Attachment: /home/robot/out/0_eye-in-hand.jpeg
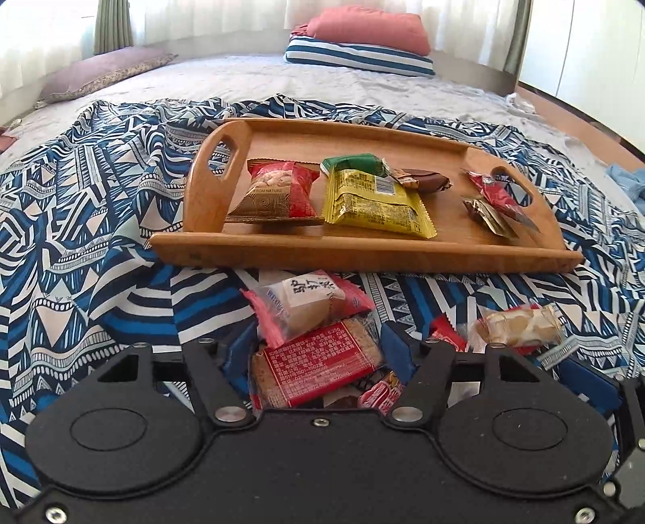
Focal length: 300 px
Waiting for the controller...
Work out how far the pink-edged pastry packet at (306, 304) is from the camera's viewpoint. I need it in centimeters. 15.3 centimetres
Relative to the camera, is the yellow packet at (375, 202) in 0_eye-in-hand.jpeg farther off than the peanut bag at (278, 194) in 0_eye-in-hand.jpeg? Yes
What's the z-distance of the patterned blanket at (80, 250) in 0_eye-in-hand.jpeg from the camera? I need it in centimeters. 18.7 centimetres
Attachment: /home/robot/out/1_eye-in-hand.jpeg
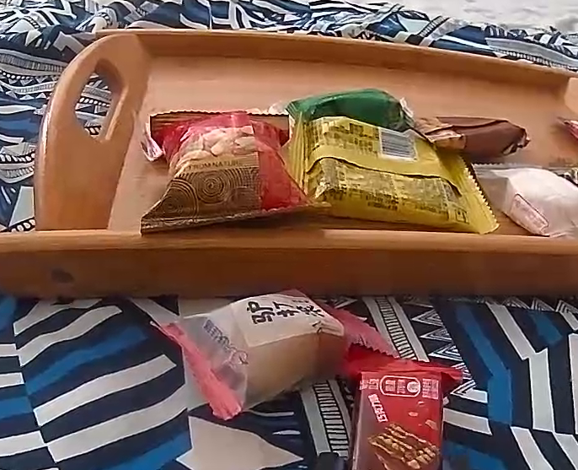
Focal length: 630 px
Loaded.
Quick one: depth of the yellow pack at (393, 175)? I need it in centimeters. 26.6 centimetres
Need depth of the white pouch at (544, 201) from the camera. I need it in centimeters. 25.8 centimetres
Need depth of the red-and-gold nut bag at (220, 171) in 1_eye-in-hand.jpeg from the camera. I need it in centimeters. 22.0 centimetres
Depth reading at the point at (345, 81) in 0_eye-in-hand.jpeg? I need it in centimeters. 75.4 centimetres
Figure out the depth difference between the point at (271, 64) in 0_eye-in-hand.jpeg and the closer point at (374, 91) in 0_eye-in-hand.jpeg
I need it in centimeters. 24.8 centimetres
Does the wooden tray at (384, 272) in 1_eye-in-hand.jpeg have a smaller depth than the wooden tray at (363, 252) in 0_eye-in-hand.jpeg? No
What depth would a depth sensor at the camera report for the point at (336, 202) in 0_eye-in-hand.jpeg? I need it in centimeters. 22.8 centimetres
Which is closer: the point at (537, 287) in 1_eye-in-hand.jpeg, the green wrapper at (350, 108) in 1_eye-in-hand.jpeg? The point at (537, 287) in 1_eye-in-hand.jpeg
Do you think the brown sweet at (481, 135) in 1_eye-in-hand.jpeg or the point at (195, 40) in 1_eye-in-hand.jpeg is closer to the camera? The brown sweet at (481, 135) in 1_eye-in-hand.jpeg
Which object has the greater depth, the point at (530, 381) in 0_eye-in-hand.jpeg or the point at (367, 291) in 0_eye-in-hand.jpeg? The point at (367, 291) in 0_eye-in-hand.jpeg
